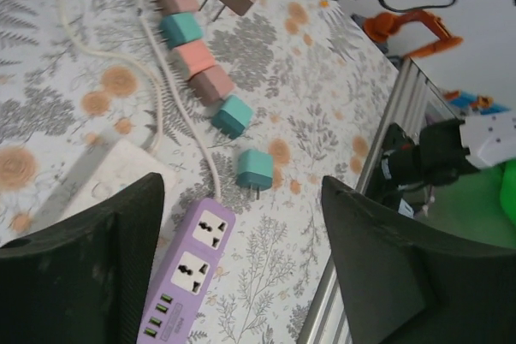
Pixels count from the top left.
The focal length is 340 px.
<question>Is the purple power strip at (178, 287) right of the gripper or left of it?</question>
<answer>Left</answer>
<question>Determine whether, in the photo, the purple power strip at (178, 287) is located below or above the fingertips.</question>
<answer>Below</answer>
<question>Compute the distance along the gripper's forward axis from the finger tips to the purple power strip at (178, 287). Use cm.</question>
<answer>1.9 centimetres</answer>
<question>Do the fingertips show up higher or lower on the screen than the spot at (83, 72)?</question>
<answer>Lower</answer>
